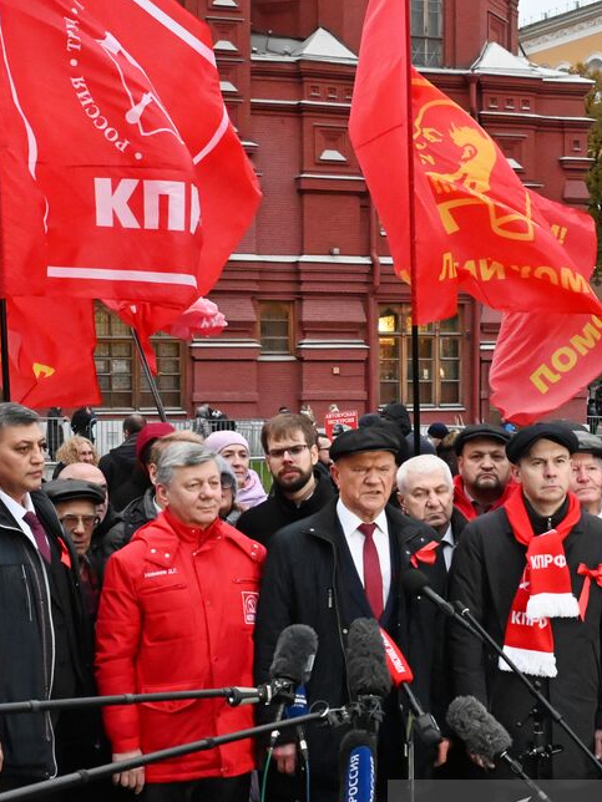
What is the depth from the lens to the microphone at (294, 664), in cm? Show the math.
Edges: (304, 625), (279, 704)
Physical size across the line of sight ≈ 23.9 cm
Size in the image = √((304 - 279)² + (704 - 625)²) = 83 px
Focal length ≈ 1480 px
Distance = focal length × physical size / size in the image = 1480 × 23.9 / 83 = 426.2 cm
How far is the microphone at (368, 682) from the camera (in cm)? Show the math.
Edges: (366, 618), (375, 733)
Physical size across the line of sight ≈ 33.0 cm
Size in the image = √((375 - 366)² + (733 - 618)²) = 115 px
Distance = focal length × physical size / size in the image = 1480 × 33.0 / 115 = 424.7 cm
